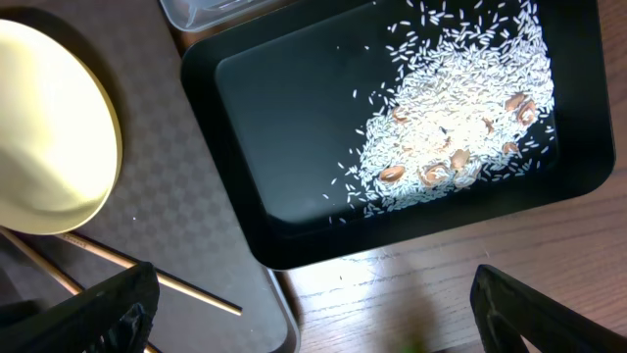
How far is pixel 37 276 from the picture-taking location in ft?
1.095

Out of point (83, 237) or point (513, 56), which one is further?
point (83, 237)

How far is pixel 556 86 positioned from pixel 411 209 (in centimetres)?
14.3

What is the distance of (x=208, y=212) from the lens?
0.970ft

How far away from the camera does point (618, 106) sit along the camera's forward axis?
0.798 ft

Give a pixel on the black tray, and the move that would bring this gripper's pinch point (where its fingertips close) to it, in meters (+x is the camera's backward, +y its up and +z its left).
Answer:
(274,147), offset (-0.179, 0.059, 0.031)

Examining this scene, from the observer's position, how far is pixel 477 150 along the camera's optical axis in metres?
0.257

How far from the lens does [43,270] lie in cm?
33.1

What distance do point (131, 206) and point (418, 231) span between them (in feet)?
0.861

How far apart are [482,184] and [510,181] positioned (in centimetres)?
2.3

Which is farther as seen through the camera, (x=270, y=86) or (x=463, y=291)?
(x=463, y=291)

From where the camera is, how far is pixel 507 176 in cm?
26.2

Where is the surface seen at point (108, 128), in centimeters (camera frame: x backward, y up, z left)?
(-28.3, 4.2, 18.2)

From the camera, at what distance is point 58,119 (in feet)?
0.936

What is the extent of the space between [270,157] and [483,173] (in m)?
0.179

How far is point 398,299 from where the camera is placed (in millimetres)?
306

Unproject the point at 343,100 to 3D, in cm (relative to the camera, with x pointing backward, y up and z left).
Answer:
(-25.9, 6.1, -2.7)

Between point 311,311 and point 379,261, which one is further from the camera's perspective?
point 311,311
